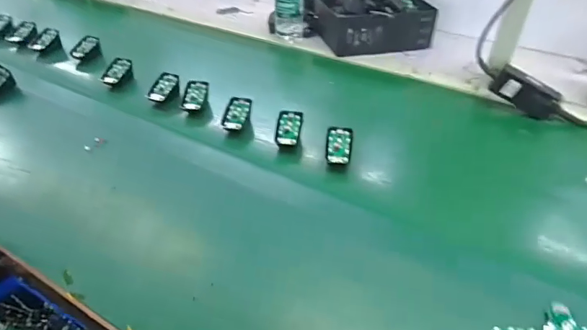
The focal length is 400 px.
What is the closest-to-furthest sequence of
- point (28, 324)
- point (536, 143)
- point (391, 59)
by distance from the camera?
point (28, 324), point (536, 143), point (391, 59)

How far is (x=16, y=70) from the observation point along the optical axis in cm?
96.2

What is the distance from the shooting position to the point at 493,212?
1012mm

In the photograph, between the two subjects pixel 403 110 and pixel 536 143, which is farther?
pixel 403 110

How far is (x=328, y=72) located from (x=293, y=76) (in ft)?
0.313

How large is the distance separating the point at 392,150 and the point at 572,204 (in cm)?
45.1

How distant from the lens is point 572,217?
96.7 cm

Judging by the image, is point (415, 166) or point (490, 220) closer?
point (490, 220)

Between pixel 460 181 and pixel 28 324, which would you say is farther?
pixel 460 181

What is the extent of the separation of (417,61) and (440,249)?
1.703 feet

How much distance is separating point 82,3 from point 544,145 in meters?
1.463

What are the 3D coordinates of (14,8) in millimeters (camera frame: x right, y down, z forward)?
(-998, -562, 1443)

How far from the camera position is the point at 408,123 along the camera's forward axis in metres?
1.097

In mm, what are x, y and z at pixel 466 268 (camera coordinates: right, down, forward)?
(453, 270, 1053)

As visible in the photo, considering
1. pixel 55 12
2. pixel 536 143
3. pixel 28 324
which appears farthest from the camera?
pixel 55 12

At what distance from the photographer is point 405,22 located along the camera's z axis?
0.919m

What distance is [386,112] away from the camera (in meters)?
1.136

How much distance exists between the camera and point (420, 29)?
94.3 centimetres

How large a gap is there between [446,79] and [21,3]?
1472mm

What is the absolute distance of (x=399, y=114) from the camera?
43.35 inches

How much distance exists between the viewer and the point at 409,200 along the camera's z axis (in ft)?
3.827

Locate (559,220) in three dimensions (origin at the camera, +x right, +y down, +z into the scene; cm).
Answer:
(64.7, 13.4, 98.1)

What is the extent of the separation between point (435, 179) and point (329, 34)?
1.598ft
